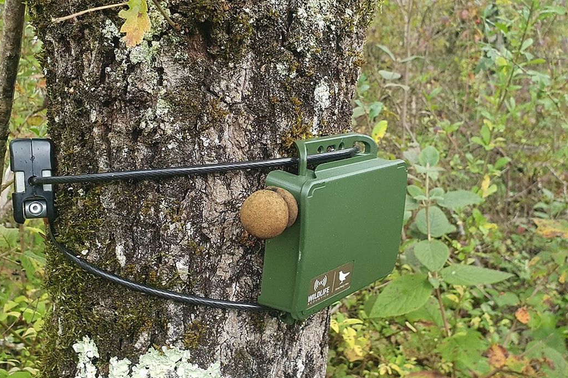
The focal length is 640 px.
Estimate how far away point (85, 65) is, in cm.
47.4
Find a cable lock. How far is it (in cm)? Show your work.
Pixel: (41, 200)
Endpoints: (14, 197), (357, 153)
Apparent size = √((357 − 14)² + (197 − 153)²) = 346 px
Actual size ≈ 26.4 cm
Distance from the camera = focal length × actual size / apparent size = 640 × 26.4 / 346 = 48.8 cm
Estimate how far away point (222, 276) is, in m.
0.508
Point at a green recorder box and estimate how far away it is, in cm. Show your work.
Pixel: (334, 227)
Endpoints: (291, 314), (375, 143)
Apparent size = √((375 − 291)² + (314 − 143)²) = 191 px
Actual size ≈ 15.1 cm
Distance from the camera = focal length × actual size / apparent size = 640 × 15.1 / 191 = 50.6 cm
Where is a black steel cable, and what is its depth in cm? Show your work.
Pixel: (194, 169)
Endpoints: (29, 182), (357, 152)
Apparent size = √((357 − 29)² + (182 − 152)²) = 329 px
Actual size ≈ 24.4 cm
Distance from the camera = focal length × actual size / apparent size = 640 × 24.4 / 329 = 47.5 cm
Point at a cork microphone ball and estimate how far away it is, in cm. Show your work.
Pixel: (265, 214)
Endpoints: (263, 238), (265, 189)
Apparent size = √((265 − 263)² + (238 − 189)²) = 49 px
Actual size ≈ 3.4 cm
Distance from the camera = focal length × actual size / apparent size = 640 × 3.4 / 49 = 44.4 cm
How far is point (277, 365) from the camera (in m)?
0.559
